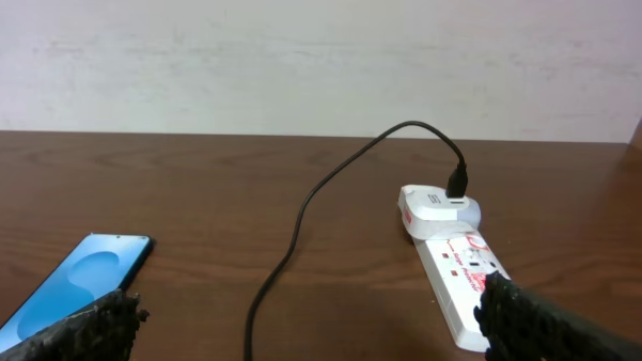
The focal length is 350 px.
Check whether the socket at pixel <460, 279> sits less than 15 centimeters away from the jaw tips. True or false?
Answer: False
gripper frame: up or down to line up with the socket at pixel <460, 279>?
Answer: Down
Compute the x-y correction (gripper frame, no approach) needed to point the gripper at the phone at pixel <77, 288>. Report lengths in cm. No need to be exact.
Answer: 20 centimeters left, 14 centimeters down
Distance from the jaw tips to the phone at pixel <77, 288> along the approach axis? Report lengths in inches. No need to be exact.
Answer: 7 inches
